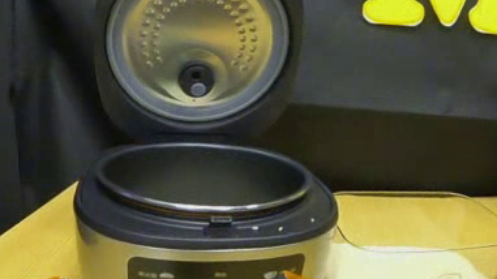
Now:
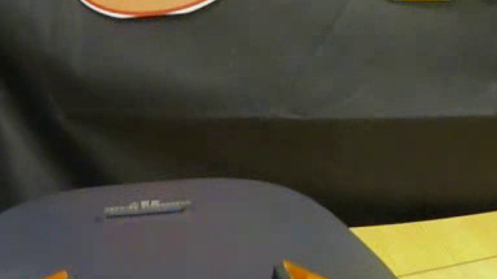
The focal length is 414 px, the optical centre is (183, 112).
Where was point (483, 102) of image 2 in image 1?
[432, 104]
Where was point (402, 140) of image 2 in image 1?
[366, 127]
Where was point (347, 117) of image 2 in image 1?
[326, 106]
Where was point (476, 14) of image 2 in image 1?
[435, 38]
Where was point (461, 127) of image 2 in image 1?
[413, 122]
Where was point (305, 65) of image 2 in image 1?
[299, 65]
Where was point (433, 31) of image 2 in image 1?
[399, 48]
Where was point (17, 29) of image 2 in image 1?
[84, 17]
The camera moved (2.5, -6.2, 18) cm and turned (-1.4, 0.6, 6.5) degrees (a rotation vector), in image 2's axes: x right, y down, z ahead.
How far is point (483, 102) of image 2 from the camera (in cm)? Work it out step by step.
Match in image 1: (432, 104)
Lens distortion: too large to triangulate
Depth: about 42.4 cm
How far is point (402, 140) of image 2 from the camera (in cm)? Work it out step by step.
Match in image 1: (366, 127)
Lens distortion: too large to triangulate
Depth: about 47.1 cm
